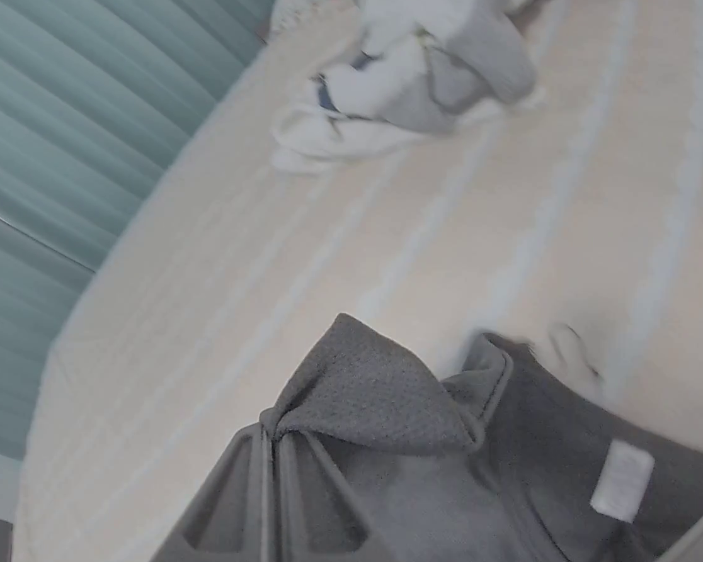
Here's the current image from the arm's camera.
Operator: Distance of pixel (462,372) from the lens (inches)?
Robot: 7.2
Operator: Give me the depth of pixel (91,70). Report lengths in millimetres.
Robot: 849
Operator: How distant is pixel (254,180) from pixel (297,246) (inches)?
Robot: 7.9
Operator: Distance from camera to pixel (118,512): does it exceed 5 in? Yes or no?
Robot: Yes.
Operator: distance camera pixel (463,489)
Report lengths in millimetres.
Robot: 157
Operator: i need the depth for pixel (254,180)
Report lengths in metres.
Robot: 0.475
